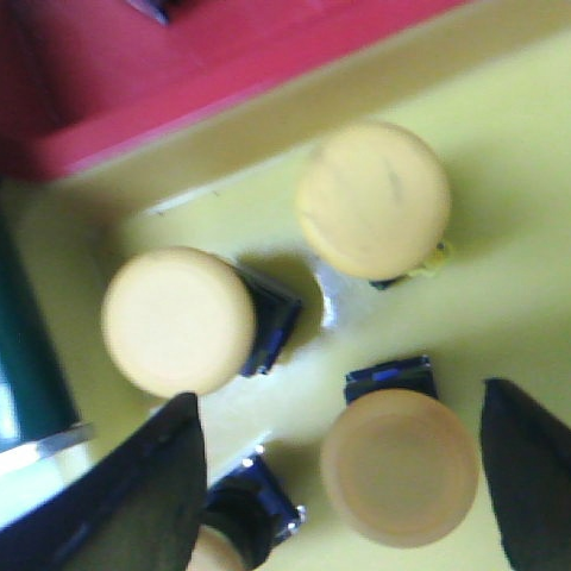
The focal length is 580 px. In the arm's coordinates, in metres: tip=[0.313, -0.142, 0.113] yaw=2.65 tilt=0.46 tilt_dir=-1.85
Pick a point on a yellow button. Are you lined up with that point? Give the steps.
Yellow button: pixel (177, 308)
Going straight down, the gripper lands at: (361, 412)
Offset right in the picture ≈ -0.045 m
Offset up in the picture ≈ 0.026 m
Picture right, in the arm's axes = (cos(yaw), sin(yaw)) = (cos(2.65), sin(2.65)) = (-0.882, 0.472)
Picture up, in the arm's axes = (-sin(yaw), cos(yaw)) = (-0.472, -0.882)
Move = offset right × picture right + offset up × picture up = -0.045 × (-0.882, 0.472) + 0.026 × (-0.472, -0.882) = (0.027, -0.044) m
New position = tip + move = (0.313, -0.142) + (0.027, -0.044) = (0.340, -0.186) m
Distance to move = √(0.027² + (-0.044)²) = 0.052 m
Lined up (within 0.02 m)? 0.052 ≥ 0.02, so no
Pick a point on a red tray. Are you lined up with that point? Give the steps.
Red tray: pixel (71, 82)
Going straight down, the gripper lands at: (361, 412)
Offset right in the picture ≈ -0.115 m
Offset up in the picture ≈ 0.117 m
Picture right, in the arm's axes = (cos(yaw), sin(yaw)) = (cos(2.65), sin(2.65)) = (-0.882, 0.472)
Picture up, in the arm's axes = (-sin(yaw), cos(yaw)) = (-0.472, -0.882)
Move = offset right × picture right + offset up × picture up = -0.115 × (-0.882, 0.472) + 0.117 × (-0.472, -0.882) = (0.046, -0.157) m
New position = tip + move = (0.313, -0.142) + (0.046, -0.157) = (0.359, -0.299) m
Distance to move = √(0.046² + (-0.157)²) = 0.164 m
Lined up (within 0.02 m)? 0.164 ≥ 0.02, so no
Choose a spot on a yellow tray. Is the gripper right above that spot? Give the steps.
Yellow tray: pixel (569, 113)
Going straight down, the gripper lands at: (361, 412)
Offset right in the picture ≈ 0.071 m
Offset up in the picture ≈ 0.095 m
Picture right, in the arm's axes = (cos(yaw), sin(yaw)) = (cos(2.65), sin(2.65)) = (-0.882, 0.472)
Picture up, in the arm's axes = (-sin(yaw), cos(yaw)) = (-0.472, -0.882)
Move = offset right × picture right + offset up × picture up = 0.071 × (-0.882, 0.472) + 0.095 × (-0.472, -0.882) = (-0.107, -0.050) m
New position = tip + move = (0.313, -0.142) + (-0.107, -0.050) = (0.206, -0.192) m
Distance to move = √((-0.107)² + (-0.050)²) = 0.118 m
Lined up (within 0.02 m)? 0.118 ≥ 0.02, so no
